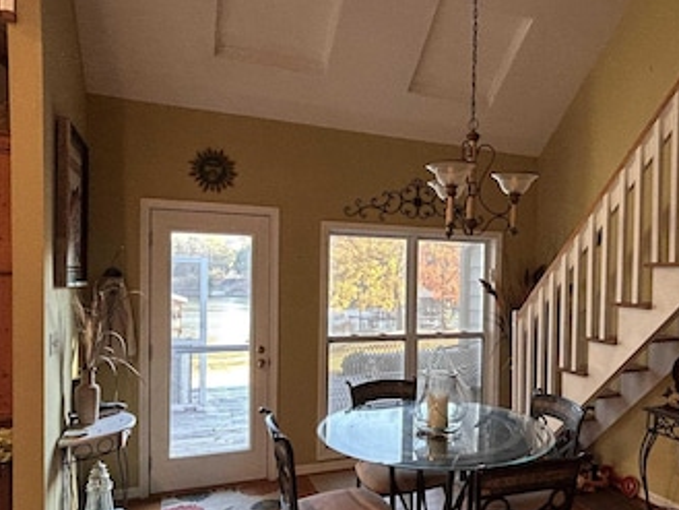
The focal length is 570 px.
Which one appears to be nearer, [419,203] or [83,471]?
[83,471]

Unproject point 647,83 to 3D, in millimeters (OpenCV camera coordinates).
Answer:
(2184, -1206, 3840)

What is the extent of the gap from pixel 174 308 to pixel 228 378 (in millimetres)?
635

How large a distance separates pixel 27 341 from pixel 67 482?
999 millimetres

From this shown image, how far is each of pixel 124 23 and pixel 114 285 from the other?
1.61m

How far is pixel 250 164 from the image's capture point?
14.3 ft

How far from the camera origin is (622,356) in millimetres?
2943

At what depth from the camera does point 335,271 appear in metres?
4.57

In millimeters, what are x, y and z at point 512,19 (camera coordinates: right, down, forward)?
(1254, -1656, 4032)

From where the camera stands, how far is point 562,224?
4709 millimetres

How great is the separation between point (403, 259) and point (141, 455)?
2406mm

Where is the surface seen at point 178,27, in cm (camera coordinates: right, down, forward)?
(-94, -138, 383)

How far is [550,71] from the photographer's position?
14.4 feet

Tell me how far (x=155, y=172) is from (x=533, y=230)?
3145 mm

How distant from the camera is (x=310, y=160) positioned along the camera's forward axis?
4489 mm

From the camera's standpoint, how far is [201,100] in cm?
424

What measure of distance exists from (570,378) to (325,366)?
1.92m

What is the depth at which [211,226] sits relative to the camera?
14.0ft

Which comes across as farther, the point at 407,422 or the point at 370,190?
the point at 370,190

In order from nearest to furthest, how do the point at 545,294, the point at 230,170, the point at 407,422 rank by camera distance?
the point at 407,422, the point at 545,294, the point at 230,170

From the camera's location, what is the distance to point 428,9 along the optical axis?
3865 millimetres

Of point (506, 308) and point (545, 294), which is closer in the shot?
point (545, 294)

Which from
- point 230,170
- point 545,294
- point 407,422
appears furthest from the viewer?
point 230,170
